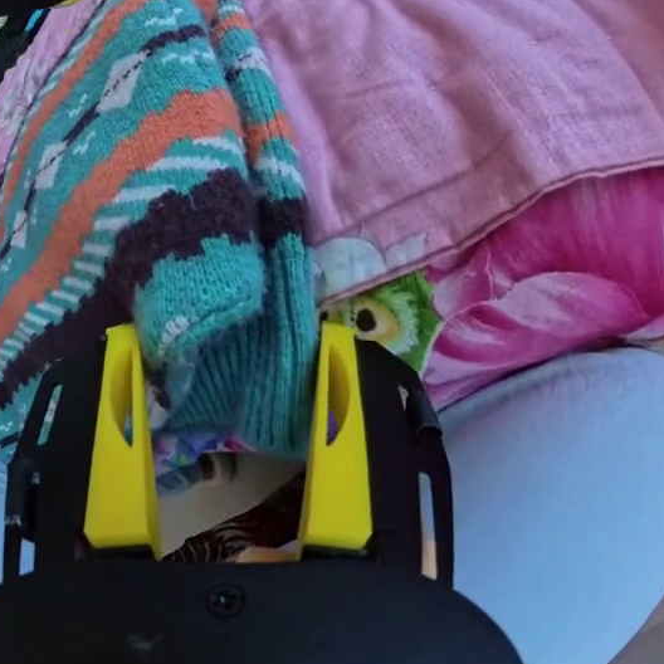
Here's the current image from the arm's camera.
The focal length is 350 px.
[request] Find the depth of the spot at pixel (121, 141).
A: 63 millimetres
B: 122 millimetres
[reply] B
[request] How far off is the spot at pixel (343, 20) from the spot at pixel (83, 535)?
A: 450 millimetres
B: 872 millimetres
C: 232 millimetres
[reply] C
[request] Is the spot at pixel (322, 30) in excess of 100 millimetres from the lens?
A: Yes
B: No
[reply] A
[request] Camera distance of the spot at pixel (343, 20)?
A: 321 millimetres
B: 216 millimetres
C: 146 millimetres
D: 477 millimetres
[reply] C
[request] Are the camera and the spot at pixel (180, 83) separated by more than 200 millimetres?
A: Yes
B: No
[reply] B
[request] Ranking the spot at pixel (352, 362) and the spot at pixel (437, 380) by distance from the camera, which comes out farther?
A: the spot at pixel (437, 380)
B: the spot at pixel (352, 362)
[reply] A
